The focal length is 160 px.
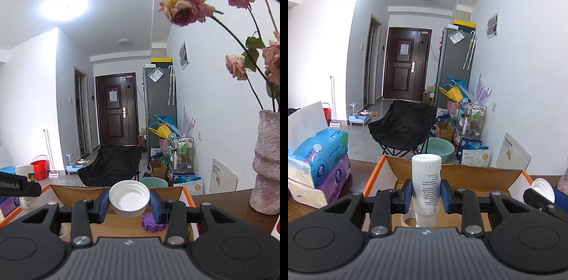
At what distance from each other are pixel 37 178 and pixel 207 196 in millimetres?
2757

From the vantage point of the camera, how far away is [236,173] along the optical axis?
871 mm

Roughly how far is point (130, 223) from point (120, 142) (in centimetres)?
435.6

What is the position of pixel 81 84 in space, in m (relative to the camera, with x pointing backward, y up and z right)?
(-3.700, 1.425, -1.447)

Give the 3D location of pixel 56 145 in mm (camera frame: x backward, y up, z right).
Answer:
(-2435, -66, -1409)

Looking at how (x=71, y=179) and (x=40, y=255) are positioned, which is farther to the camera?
(x=71, y=179)

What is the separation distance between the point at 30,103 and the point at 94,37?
192.2cm

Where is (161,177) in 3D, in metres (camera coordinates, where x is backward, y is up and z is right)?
(-2.020, -0.487, 0.283)

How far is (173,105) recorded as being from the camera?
2.767 m

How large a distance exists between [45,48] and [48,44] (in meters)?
0.096

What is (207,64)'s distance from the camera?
1.225 metres

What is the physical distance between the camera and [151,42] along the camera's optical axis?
10.269 ft

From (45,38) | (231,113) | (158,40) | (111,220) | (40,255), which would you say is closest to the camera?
(40,255)

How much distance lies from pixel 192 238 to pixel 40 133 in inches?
111.89

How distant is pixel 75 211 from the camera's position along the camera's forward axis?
0.248 feet

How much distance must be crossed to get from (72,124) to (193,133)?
2293mm

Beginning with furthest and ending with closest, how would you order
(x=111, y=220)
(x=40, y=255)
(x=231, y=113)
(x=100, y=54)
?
(x=100, y=54), (x=231, y=113), (x=111, y=220), (x=40, y=255)

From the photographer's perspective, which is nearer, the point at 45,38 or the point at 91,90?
the point at 45,38

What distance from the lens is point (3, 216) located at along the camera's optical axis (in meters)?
0.235

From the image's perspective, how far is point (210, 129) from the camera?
1332mm

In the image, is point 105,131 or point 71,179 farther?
point 105,131

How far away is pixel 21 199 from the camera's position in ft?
0.487

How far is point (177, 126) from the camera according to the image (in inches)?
107.87
